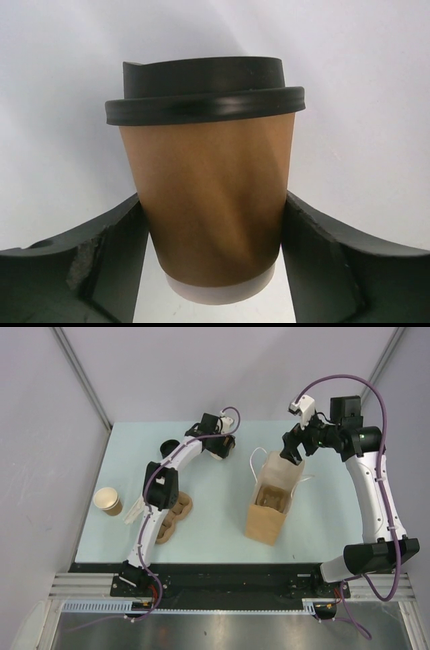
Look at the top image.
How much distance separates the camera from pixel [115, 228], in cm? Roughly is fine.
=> 9 centimeters
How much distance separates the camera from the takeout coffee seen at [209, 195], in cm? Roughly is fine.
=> 10 centimeters
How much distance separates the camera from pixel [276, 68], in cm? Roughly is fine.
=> 10 centimeters
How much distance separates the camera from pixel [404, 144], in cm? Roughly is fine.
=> 16 centimeters
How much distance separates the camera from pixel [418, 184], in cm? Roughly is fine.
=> 17 centimeters
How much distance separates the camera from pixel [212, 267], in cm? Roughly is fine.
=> 11 centimeters
